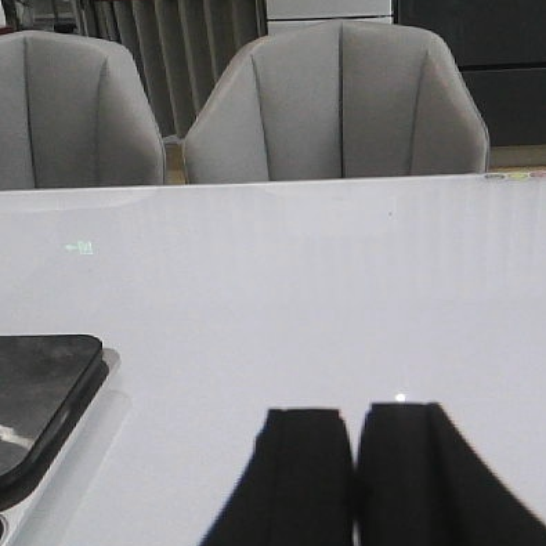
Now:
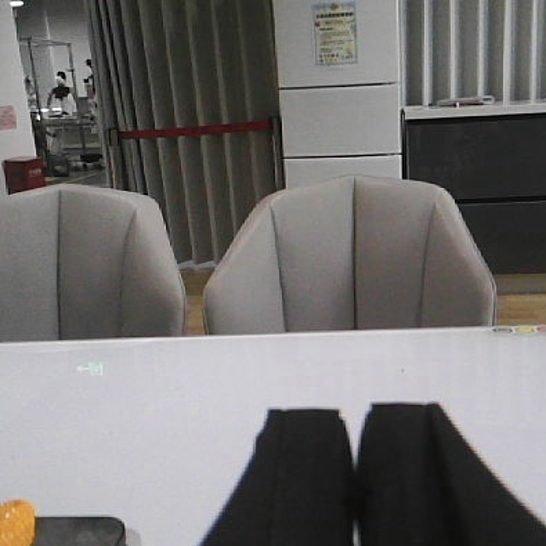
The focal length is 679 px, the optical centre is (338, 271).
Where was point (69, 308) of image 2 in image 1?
[44, 163]
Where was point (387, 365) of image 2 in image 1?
[374, 209]
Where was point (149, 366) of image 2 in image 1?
[128, 212]
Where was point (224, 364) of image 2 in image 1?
[205, 209]
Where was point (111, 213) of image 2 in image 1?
[80, 61]
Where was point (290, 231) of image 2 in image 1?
[274, 81]
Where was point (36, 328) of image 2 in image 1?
[11, 184]
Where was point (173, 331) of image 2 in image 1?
[153, 183]
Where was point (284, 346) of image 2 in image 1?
[268, 196]
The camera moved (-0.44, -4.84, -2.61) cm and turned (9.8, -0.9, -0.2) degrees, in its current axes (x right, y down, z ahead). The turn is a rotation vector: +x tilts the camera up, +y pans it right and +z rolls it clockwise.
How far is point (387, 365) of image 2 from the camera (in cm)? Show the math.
Same point in image 1: (374, 209)
Lens distortion: small
Corrected for the turn = (374, 209) rotated by (-9.8, 0.9, 0.2) degrees = (385, 326)
Parallax in y = 326 − 365 = -39 px
Pixels from centre = 326 − 271 = 55 px
Depth = (focal length × move down − pixels from centre × move ahead) / parallax = (679 × (-4.84) − 55 × (-2.61)) / (-39) = (-3286.36 − (-143.55)) / (-39) = -3142.81 / (-39) = 80.6 cm
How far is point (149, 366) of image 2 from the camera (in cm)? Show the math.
Same point in image 1: (128, 212)
Lens distortion: small
Corrected for the turn = (128, 212) rotated by (-9.8, 0.9, 0.2) degrees = (140, 328)
Parallax in y = 328 − 366 = -38 px
Pixels from centre = 328 − 271 = 57 px
Depth = (focal length × move down − pixels from centre × move ahead) / parallax = (679 × (-4.84) − 57 × (-2.61)) / (-38) = (-3286.36 − (-148.77)) / (-38) = -3137.59 / (-38) = 82.6 cm
